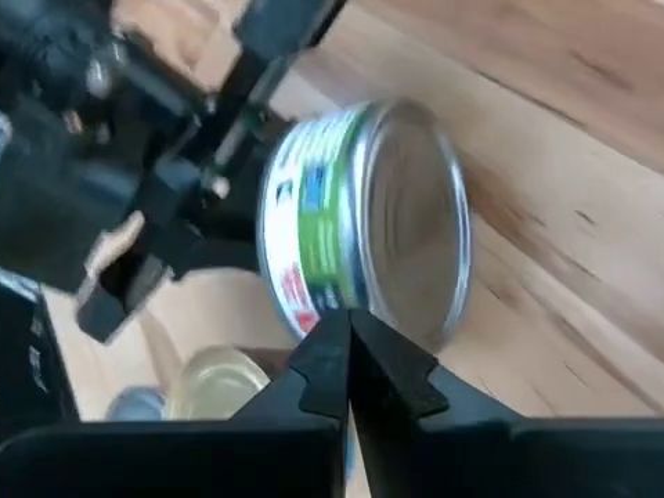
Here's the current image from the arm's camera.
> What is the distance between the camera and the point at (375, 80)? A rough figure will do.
22 cm.
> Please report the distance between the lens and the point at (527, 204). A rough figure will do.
17 cm.
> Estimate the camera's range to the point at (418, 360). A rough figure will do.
8 cm.
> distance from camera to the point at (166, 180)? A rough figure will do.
15 cm.
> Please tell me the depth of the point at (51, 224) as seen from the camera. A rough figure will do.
12 cm.
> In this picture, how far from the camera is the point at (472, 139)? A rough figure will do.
18 cm.
